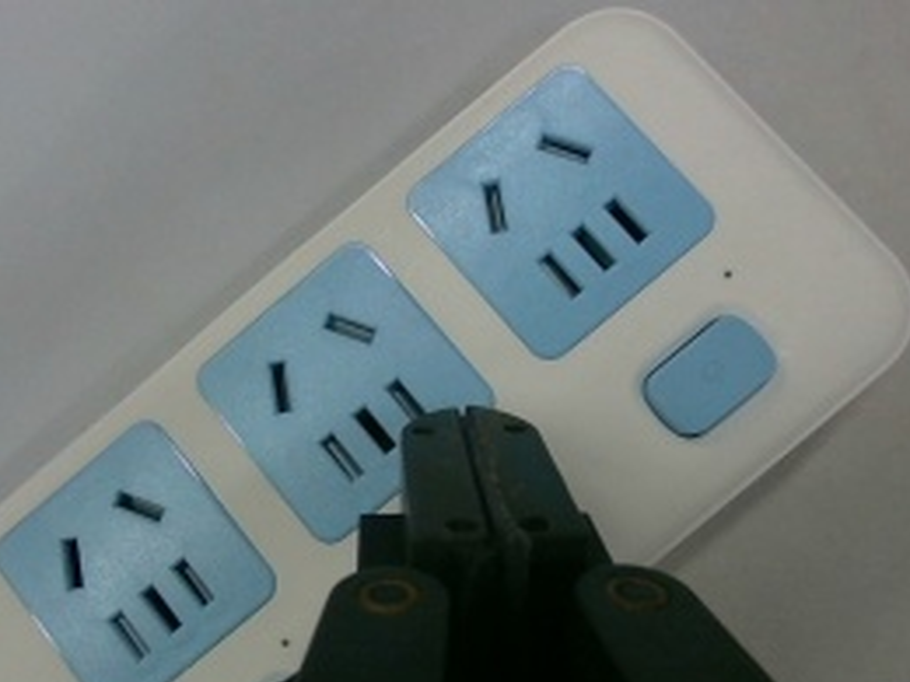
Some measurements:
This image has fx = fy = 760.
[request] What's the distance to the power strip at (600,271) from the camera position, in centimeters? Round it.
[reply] about 11 centimeters
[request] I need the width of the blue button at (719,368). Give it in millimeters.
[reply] about 12 millimeters
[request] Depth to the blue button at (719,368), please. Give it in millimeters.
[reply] about 109 millimeters
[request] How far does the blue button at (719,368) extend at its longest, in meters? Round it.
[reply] about 0.02 meters
